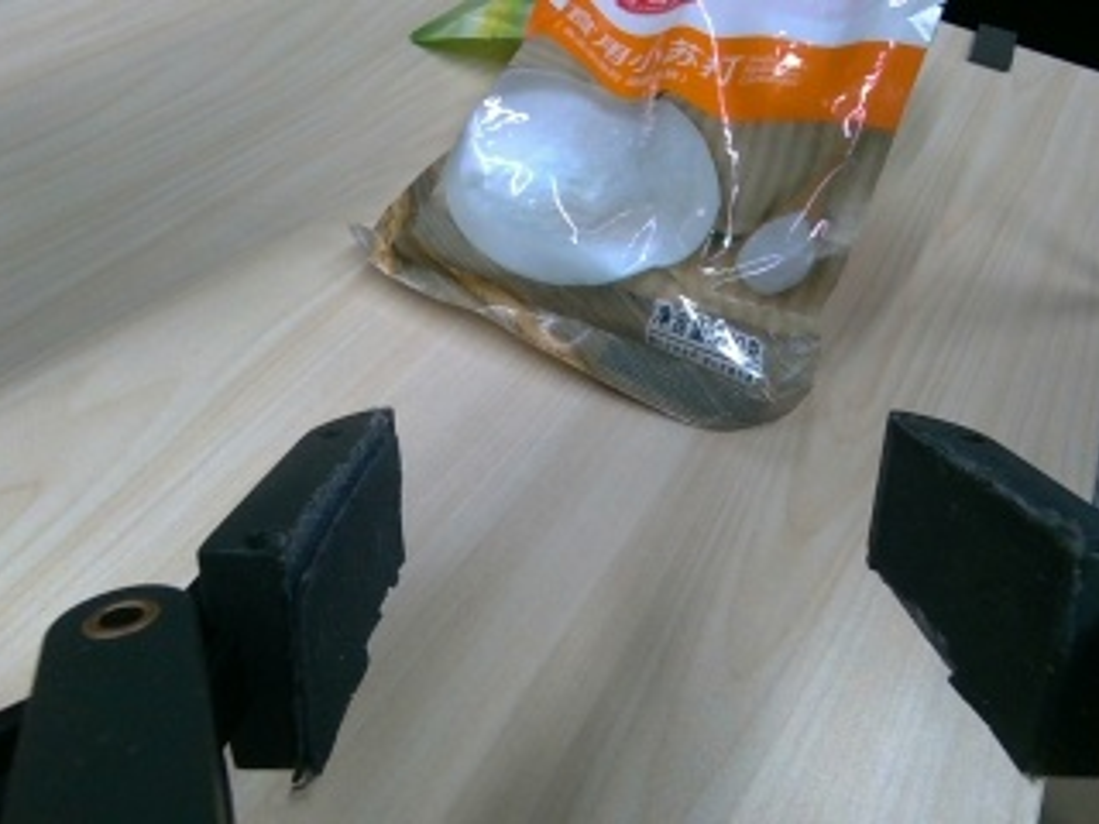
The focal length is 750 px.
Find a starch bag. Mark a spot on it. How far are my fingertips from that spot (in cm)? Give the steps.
Where the fingertips would meet: pixel (637, 461), depth ≈ 11.4 cm
Starch bag: pixel (630, 218), depth ≈ 21.8 cm
Ahead = object depth - fingertip depth = 21.8 - 11.4 = 10.4 cm
Right of the fingertips ≈ 0.7 cm
Down from the fingertips ≈ -6.4 cm
Total distance = √(ahead² + right² + down²) = √(10.4² + 0.7² + (-6.4)²) = 12.2 cm
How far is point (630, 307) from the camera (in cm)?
21.0
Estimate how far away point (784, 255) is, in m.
0.220
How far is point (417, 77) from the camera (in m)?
0.320
